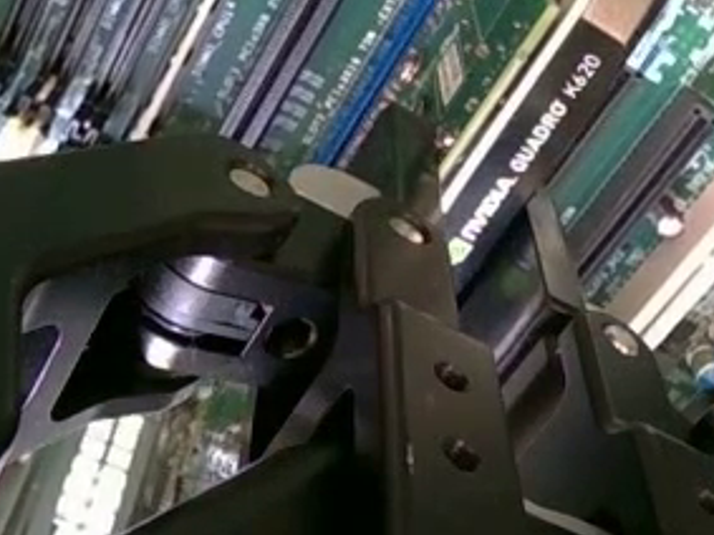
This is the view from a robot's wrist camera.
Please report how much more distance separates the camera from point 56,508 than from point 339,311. 0.104 m.
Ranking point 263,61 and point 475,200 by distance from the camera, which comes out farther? Point 263,61.
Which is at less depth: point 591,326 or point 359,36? Point 591,326.
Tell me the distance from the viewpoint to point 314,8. 0.198 m.
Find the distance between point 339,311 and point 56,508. 0.128 m.
